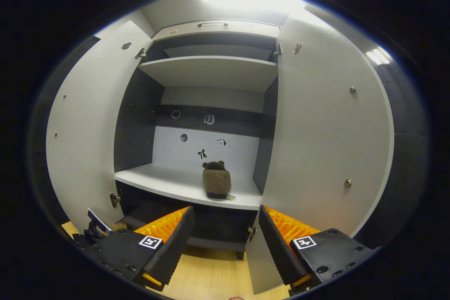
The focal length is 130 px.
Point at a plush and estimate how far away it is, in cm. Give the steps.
Position in the image: (216, 175)
Opposite edges: (204, 182), (230, 178)
Span in the image = √((230 - 204)² + (182 - 178)²) = 26 px
Real span ≈ 6.9 cm
Depth = focal length · real span / span in the image = 130 · 6.9 / 26 = 34.5 cm
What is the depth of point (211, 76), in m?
0.42
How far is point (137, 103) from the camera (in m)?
0.38
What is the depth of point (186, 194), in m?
0.33
